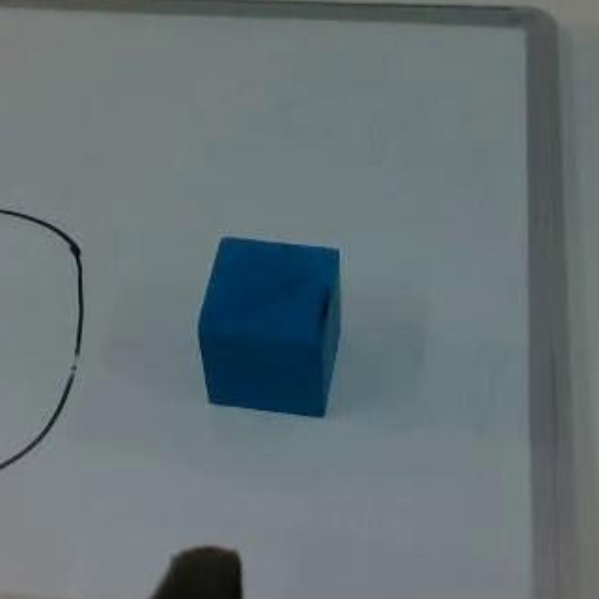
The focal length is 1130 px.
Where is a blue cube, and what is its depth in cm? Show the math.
Location: (269, 325)
Opposite edges: (259, 409), (279, 243)
Apparent size = √((279 − 259)² + (409 − 243)²) = 167 px
Real size ≈ 6.9 cm
Depth = focal length × real size ÷ apparent size = 1130 × 6.9 ÷ 167 = 46.7 cm
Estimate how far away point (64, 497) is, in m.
0.448
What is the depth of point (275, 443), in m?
0.460
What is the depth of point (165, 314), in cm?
50.6
